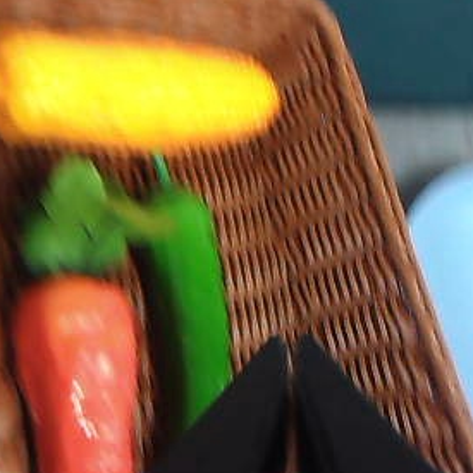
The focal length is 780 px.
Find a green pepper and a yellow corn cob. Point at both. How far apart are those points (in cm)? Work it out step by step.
Green pepper: at (184, 262), depth ≈ 30.7 cm
Yellow corn cob: at (119, 90), depth ≈ 30.2 cm
Gap in the image plane ≈ 7.2 cm
Depth gap = 30.7 - 30.2 = 0.5 cm
Total distance = √(gap in the image plane² + depth gap²) = √(7.2² + 0.5²) = 7.2 cm
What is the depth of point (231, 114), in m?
0.34
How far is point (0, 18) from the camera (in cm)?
30.7
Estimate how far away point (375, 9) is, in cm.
49.0
